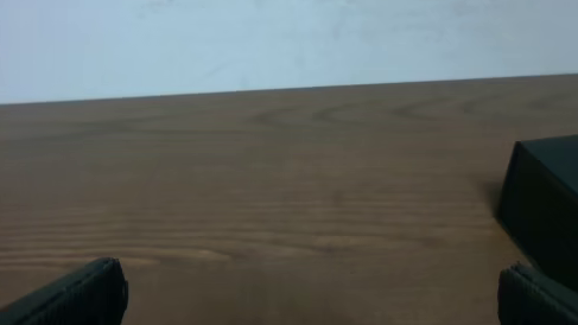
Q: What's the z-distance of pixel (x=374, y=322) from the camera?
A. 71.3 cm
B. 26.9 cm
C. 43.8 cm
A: B
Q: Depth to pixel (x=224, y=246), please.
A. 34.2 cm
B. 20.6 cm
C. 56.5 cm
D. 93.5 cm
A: A
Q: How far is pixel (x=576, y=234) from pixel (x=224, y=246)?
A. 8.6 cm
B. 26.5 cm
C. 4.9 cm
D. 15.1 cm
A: B
